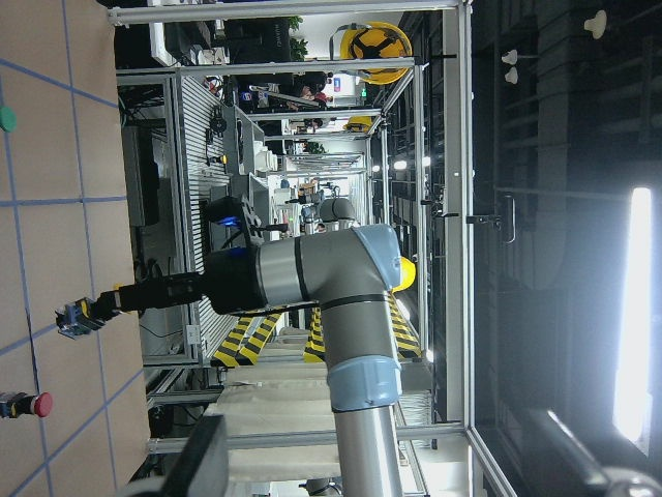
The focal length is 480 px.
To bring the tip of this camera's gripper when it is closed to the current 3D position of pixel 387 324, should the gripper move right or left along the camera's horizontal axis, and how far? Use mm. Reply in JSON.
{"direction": "right", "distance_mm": 46}

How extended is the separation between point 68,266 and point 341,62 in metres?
1.23

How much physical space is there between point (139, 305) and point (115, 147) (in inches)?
32.79

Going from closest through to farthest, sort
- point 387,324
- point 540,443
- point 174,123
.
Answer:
point 540,443
point 387,324
point 174,123

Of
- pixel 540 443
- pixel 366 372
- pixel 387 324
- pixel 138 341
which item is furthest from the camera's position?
pixel 138 341

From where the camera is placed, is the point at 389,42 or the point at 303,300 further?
the point at 389,42

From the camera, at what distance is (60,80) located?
3.217 ft

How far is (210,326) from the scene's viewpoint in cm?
211.1

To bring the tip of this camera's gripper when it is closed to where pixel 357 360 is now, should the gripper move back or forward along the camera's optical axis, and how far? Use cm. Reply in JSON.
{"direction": "forward", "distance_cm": 33.2}

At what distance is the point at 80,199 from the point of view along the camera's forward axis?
1.04m

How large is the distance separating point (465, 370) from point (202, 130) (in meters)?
1.48

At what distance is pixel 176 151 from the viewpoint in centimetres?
185.0

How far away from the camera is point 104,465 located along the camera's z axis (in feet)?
3.62

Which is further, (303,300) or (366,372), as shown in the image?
(303,300)

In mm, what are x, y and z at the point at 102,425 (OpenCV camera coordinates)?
(-533, 402, 1104)

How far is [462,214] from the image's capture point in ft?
4.32

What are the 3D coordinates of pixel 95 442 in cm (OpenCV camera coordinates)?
(-53.2, 42.9, 106.8)

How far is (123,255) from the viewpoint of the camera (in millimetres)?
1246

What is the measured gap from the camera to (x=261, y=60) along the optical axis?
7.809ft

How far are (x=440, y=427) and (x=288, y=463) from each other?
115.1 cm

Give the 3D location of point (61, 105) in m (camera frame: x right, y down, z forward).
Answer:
(-0.559, -0.298, 0.982)

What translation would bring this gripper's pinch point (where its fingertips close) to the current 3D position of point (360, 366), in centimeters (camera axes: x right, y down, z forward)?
(1.5, 6.1, 33.1)

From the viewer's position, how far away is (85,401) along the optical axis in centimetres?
103.0

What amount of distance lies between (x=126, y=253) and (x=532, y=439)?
1.28 metres

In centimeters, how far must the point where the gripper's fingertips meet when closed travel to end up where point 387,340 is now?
36.0

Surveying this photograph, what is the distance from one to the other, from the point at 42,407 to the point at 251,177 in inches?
59.20

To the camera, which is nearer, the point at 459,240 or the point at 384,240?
the point at 384,240
